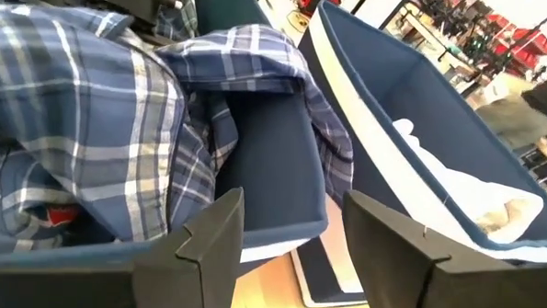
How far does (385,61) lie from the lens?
54.5 cm

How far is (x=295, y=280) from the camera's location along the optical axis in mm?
427

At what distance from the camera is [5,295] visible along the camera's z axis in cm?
3.4

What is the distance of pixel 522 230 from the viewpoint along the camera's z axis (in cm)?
33.6

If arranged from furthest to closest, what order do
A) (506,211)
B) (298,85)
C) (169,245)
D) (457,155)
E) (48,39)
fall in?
1. (457,155)
2. (506,211)
3. (298,85)
4. (48,39)
5. (169,245)

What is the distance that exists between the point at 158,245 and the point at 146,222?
0.288ft

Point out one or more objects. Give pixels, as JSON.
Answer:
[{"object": "plaid cloth", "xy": [84, 125]}]

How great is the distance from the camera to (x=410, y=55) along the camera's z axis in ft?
1.809

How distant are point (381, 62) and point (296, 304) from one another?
1.402 feet

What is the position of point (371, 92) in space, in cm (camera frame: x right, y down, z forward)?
(19.5, -12.2, 59.5)

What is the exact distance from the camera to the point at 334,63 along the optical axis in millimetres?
358

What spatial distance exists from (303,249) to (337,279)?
0.073 m

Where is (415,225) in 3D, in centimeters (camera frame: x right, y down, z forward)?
(3.6, 1.8, 7.7)

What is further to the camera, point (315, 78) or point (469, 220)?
point (315, 78)

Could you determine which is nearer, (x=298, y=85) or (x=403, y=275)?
(x=403, y=275)

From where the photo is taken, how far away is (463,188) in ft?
1.167

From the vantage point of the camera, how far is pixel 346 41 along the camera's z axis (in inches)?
19.25
